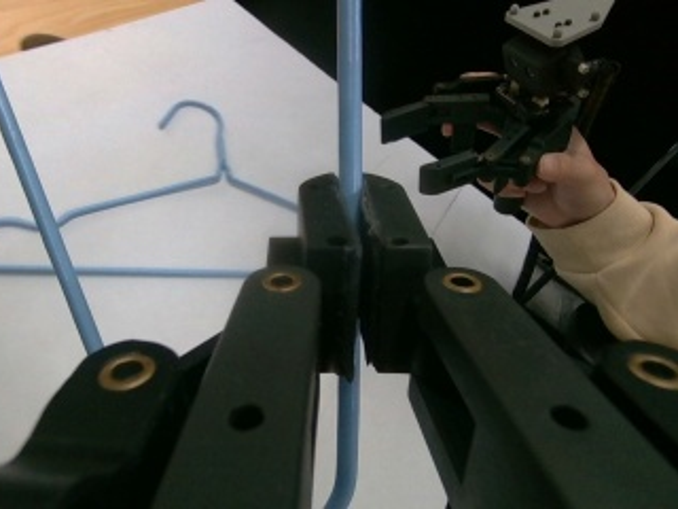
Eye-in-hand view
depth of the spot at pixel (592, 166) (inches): 14.0
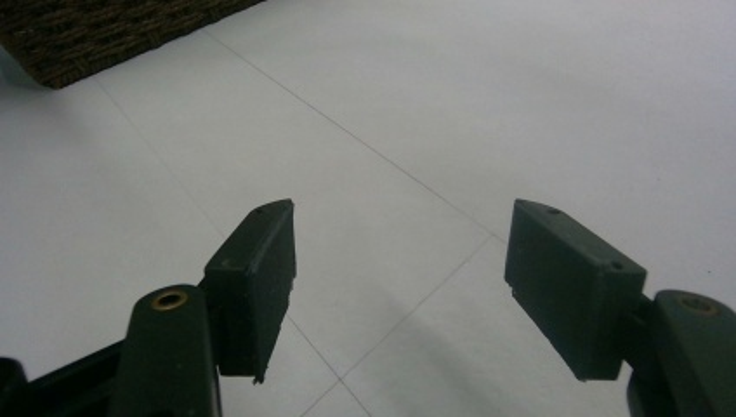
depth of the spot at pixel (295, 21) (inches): 12.3
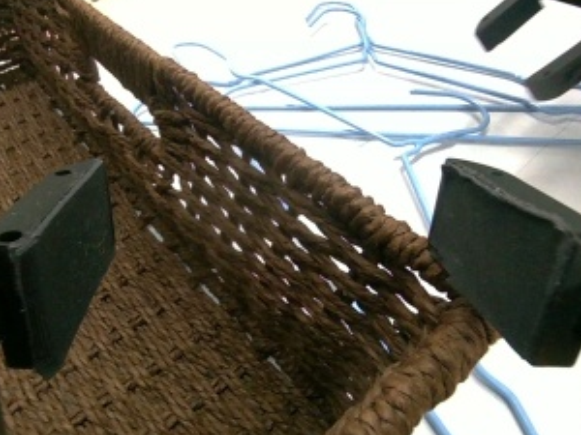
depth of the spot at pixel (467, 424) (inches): 7.7
